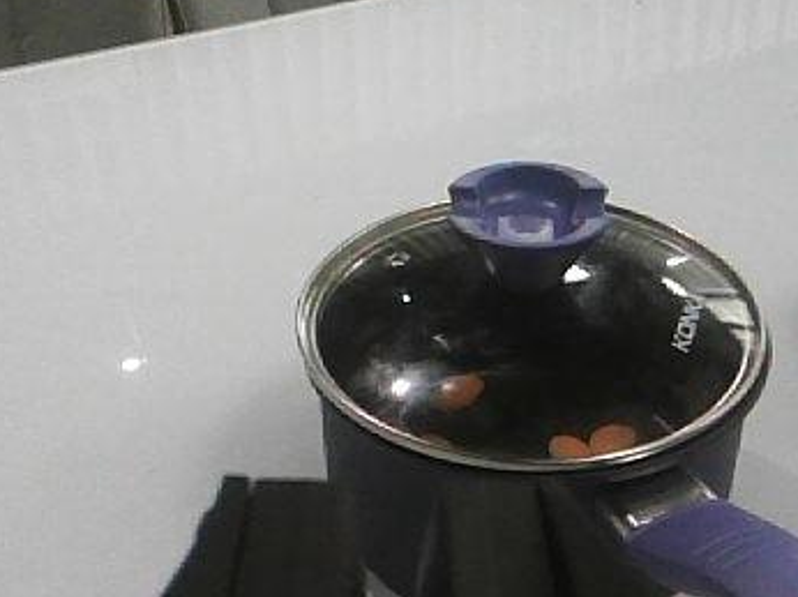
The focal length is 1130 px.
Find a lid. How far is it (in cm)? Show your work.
Position in the image: (626, 353)
Edge pixels: (298, 316), (759, 316)
Size in the image = 759 - 298 = 461 px
Actual size: about 17.0 cm
Distance from the camera = focal length * actual size / size in the image = 1130 * 17.0 / 461 = 41.7 cm
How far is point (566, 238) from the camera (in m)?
0.376
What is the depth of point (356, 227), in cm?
66.1
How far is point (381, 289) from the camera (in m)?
0.455
